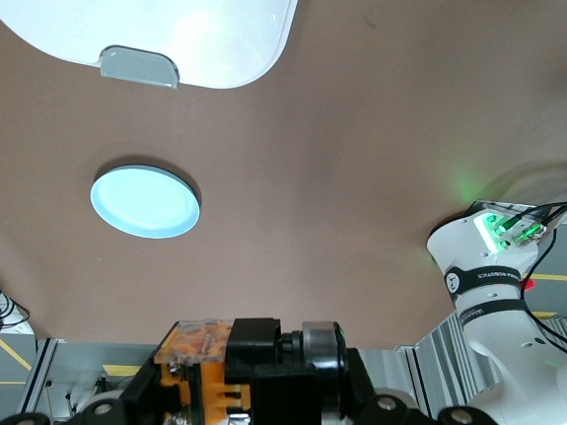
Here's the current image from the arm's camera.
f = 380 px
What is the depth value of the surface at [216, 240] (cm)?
78.8

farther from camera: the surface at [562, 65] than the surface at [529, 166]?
no

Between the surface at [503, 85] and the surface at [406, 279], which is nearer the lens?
surface at [503, 85]

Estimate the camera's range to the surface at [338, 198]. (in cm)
70.6

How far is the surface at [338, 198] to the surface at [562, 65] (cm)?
37.5

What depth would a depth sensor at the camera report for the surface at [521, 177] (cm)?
68.2

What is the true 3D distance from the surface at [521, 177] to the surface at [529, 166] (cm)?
2.8

